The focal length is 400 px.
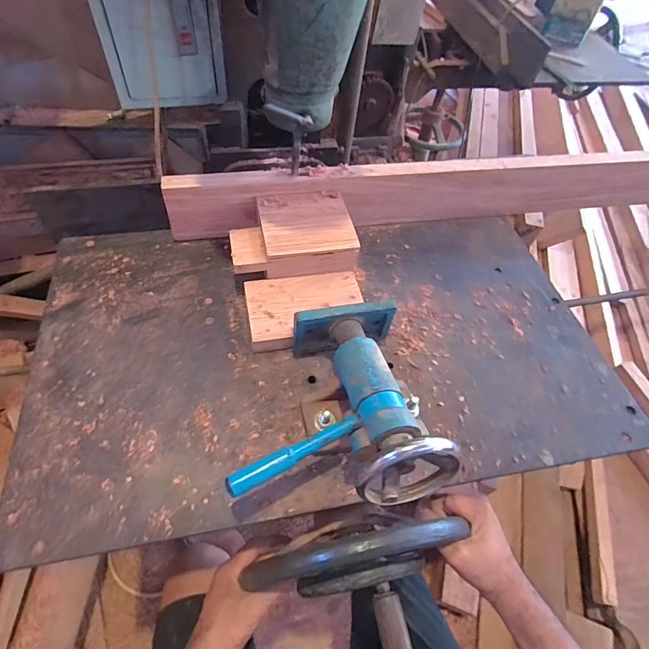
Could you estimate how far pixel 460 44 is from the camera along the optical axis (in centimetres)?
117.3

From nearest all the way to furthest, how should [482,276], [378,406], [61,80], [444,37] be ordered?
[378,406]
[482,276]
[61,80]
[444,37]

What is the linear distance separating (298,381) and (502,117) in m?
1.741

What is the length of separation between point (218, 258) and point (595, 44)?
46.59 inches

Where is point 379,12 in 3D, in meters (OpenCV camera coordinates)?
(0.119, -0.701, 0.871)

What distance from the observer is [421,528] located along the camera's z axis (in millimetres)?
420

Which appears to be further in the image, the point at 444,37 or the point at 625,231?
the point at 625,231

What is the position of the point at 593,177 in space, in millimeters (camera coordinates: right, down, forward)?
(444, -247, 689)

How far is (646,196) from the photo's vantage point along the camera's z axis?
62.61 inches

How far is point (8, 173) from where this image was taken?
37.47 inches

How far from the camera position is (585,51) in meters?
1.056

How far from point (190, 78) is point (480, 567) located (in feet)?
2.674

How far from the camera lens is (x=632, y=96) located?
206.0 centimetres

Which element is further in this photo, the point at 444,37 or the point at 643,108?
the point at 643,108

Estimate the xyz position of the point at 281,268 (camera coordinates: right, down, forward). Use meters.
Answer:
(-0.062, -0.079, 0.545)

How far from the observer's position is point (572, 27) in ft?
3.355

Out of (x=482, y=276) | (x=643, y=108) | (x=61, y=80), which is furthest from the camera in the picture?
(x=643, y=108)

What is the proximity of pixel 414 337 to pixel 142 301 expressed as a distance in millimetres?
381

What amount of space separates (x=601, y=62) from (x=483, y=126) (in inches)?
27.38

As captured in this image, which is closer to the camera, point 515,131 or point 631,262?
point 631,262

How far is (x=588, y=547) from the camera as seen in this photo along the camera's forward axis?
0.982m

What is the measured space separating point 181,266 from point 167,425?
0.799 feet

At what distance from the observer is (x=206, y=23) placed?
603mm
